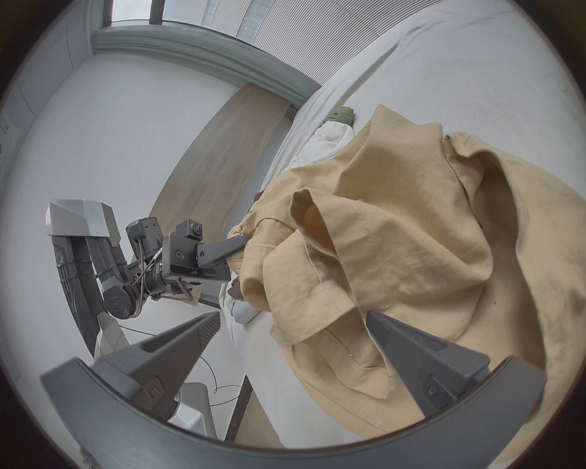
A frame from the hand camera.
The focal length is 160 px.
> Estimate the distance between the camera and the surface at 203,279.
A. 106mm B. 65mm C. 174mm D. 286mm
C
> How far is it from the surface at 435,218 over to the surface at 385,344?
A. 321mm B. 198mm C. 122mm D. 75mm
D
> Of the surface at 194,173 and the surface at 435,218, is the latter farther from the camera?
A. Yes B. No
B
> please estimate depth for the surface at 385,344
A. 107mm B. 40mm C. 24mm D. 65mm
D
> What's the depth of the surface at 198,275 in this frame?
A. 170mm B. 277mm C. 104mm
A
